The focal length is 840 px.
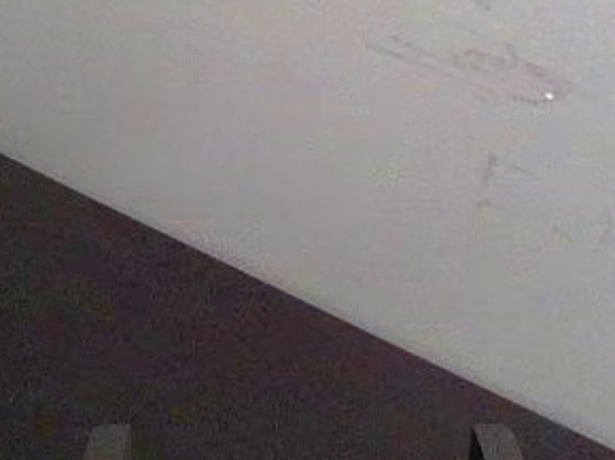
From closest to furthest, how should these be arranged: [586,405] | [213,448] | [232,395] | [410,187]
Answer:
1. [213,448]
2. [232,395]
3. [410,187]
4. [586,405]

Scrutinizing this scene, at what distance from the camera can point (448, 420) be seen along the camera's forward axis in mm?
412

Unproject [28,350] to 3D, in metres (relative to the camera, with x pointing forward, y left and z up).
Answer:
(0.342, 0.115, -0.050)

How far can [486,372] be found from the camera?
455 mm

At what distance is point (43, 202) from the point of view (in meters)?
0.432

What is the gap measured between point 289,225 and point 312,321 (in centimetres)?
5.1

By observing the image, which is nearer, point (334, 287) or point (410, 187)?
point (410, 187)

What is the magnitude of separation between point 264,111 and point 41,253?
0.428 ft

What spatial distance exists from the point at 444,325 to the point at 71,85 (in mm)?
237

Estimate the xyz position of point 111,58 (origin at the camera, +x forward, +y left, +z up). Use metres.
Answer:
(0.429, 0.103, 0.090)

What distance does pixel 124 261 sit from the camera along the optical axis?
416 mm

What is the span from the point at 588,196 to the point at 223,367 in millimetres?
190

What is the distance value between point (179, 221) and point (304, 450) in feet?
0.513

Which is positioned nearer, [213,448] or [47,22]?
[213,448]

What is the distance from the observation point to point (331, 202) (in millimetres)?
434

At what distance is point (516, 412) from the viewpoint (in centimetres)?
44.0

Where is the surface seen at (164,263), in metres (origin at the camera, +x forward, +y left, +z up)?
(0.428, 0.074, -0.017)

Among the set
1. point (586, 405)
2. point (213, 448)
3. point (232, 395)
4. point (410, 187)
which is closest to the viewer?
point (213, 448)

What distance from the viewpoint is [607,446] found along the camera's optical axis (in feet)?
1.503

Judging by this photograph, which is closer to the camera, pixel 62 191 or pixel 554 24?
pixel 554 24

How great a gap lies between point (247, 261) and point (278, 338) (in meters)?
0.060

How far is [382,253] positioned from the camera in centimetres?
43.9

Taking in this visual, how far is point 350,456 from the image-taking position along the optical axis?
0.367 metres
